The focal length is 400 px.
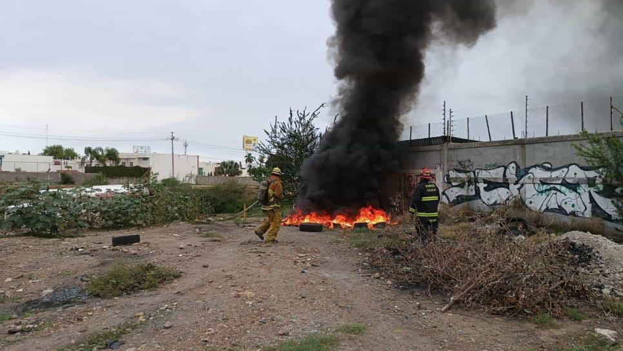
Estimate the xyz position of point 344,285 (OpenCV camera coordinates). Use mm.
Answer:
(494, 1669, 6051)

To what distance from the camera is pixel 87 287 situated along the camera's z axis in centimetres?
585

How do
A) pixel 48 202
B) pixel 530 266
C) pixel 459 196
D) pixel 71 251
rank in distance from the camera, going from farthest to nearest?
1. pixel 459 196
2. pixel 48 202
3. pixel 71 251
4. pixel 530 266

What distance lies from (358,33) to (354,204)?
6105 millimetres

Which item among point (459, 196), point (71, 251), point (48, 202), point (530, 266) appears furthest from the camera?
point (459, 196)

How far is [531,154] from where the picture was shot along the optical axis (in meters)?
11.5

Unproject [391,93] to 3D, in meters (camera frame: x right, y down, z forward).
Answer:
(2.88, -2.97, 14.41)

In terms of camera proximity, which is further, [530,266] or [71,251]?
[71,251]

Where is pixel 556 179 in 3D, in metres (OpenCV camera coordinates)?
(6.69, 0.10, 10.90)

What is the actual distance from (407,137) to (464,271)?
10148mm

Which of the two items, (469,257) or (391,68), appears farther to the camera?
(391,68)

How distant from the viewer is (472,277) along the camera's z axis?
537 cm

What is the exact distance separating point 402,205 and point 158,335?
11.1m

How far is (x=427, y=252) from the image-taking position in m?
6.41

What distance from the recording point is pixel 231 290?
5.53 meters

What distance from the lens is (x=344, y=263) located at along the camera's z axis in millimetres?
7559

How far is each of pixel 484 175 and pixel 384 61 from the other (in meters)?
5.18

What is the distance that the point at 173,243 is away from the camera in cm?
905

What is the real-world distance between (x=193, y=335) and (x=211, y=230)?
7571mm

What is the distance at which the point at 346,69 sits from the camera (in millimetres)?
14172

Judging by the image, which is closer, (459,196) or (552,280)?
(552,280)

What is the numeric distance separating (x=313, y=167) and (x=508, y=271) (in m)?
8.97

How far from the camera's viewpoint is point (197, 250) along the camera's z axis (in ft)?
27.4
